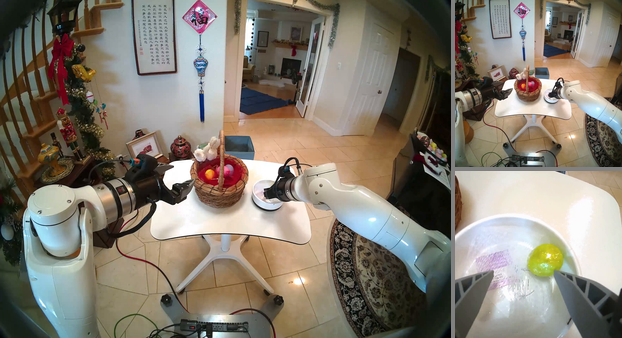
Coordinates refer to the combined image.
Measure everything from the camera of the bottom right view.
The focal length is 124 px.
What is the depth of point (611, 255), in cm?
18.6
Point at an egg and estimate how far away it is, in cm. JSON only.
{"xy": [545, 262], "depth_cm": 12.5}
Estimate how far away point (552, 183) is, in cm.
26.8
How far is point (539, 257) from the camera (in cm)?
12.8
